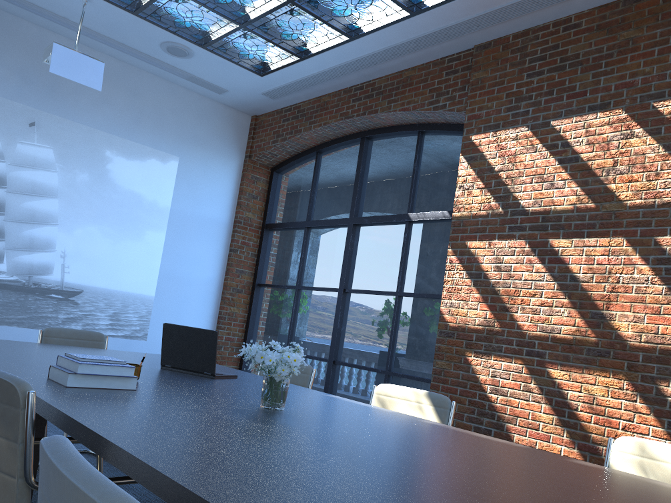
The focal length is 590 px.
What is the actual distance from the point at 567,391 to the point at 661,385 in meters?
0.63

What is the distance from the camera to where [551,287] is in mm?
4493

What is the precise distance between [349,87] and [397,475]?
582 cm

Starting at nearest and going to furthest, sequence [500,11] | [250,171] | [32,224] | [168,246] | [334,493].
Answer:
[334,493]
[500,11]
[32,224]
[168,246]
[250,171]

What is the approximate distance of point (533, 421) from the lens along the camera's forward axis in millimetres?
4374

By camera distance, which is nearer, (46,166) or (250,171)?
(46,166)

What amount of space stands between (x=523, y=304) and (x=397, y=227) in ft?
7.00

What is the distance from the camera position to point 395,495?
4.61 ft

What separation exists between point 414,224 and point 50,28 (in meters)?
4.50

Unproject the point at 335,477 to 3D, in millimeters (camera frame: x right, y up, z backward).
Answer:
(-1, -579, -1496)

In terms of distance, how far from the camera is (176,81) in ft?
24.6

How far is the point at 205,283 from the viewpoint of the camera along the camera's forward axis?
7824mm

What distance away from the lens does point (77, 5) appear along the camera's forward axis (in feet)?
19.5

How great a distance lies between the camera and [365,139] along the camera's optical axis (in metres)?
7.09

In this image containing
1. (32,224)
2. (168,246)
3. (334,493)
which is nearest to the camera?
(334,493)

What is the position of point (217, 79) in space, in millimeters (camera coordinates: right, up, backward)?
(-1426, 2077, -7238)

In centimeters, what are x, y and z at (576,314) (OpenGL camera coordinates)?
(176, -46, -431)

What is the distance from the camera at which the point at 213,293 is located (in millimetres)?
7898

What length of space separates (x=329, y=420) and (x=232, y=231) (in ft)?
19.3

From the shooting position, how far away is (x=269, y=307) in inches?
312

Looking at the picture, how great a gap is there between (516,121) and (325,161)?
10.2ft

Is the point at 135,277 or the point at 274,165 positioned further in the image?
the point at 274,165

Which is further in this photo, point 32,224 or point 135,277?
point 135,277
